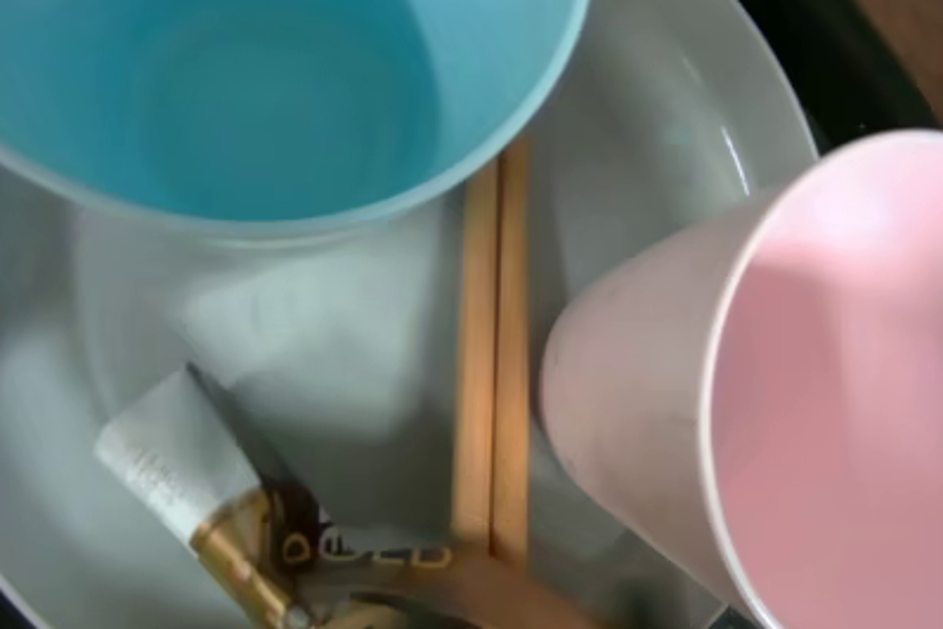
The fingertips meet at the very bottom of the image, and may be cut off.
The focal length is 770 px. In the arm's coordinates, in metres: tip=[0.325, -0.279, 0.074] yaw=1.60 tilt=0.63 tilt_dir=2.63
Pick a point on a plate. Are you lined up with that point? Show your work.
Plate: pixel (53, 303)
Going straight down, the gripper lands at: (411, 520)
Error right in the image ≈ -0.071 m
Error up in the image ≈ 0.045 m
Image right, in the arm's axes = (cos(yaw), sin(yaw)) = (cos(1.60), sin(1.60)) = (-0.029, 1.000)
Image up, in the arm's axes = (-sin(yaw), cos(yaw)) = (-1.000, -0.029)
Move = error right * image right + error up * image up = -0.071 * (-0.029, 1.000) + 0.045 * (-1.000, -0.029) = (-0.043, -0.072) m
Target = tip + move = (0.325, -0.279) + (-0.043, -0.072) = (0.282, -0.351) m
Length of the move = sqrt((-0.043)^2 + (-0.072)^2) = 0.084 m
Lined up (within 0.02 m)? 0.084 >= 0.02, so no
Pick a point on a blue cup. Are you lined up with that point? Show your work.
Blue cup: pixel (246, 79)
Going straight down, the gripper lands at: (411, 520)
Error right in the image ≈ -0.037 m
Error up in the image ≈ 0.094 m
Image right, in the arm's axes = (cos(yaw), sin(yaw)) = (cos(1.60), sin(1.60)) = (-0.029, 1.000)
Image up, in the arm's axes = (-sin(yaw), cos(yaw)) = (-1.000, -0.029)
Move = error right * image right + error up * image up = -0.037 * (-0.029, 1.000) + 0.094 * (-1.000, -0.029) = (-0.093, -0.040) m
Target = tip + move = (0.325, -0.279) + (-0.093, -0.040) = (0.232, -0.319) m
Length of the move = sqrt((-0.093)^2 + (-0.040)^2) = 0.101 m
Lined up (within 0.02 m)? 0.101 >= 0.02, so no
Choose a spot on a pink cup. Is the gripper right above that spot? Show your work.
Pink cup: pixel (830, 391)
Going straight down, the gripper lands at: (411, 520)
Error right in the image ≈ 0.078 m
Error up in the image ≈ 0.030 m
Image right, in the arm's axes = (cos(yaw), sin(yaw)) = (cos(1.60), sin(1.60)) = (-0.029, 1.000)
Image up, in the arm's axes = (-sin(yaw), cos(yaw)) = (-1.000, -0.029)
Move = error right * image right + error up * image up = 0.078 * (-0.029, 1.000) + 0.030 * (-1.000, -0.029) = (-0.032, 0.077) m
Target = tip + move = (0.325, -0.279) + (-0.032, 0.077) = (0.293, -0.202) m
Length of the move = sqrt((-0.032)^2 + 0.077^2) = 0.083 m
Lined up (within 0.02 m)? 0.083 >= 0.02, so no
